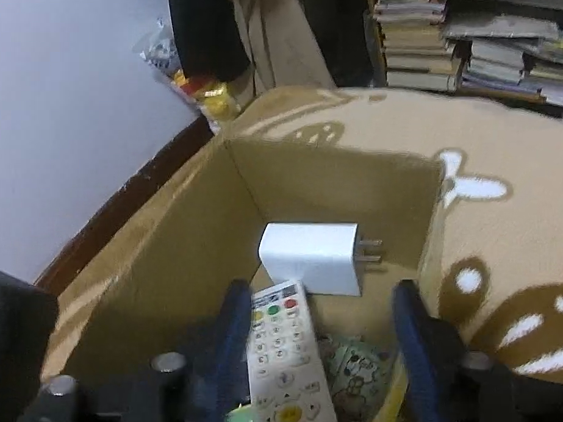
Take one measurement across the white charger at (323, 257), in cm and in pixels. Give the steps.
Physical size ≈ 8.3 cm
Edge pixels: (259, 255), (379, 260)
Size in the image = sqrt((379 - 259)^2 + (260 - 255)^2) = 120 px
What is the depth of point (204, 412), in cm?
6.6
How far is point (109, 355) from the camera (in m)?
0.167
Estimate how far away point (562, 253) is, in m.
0.237
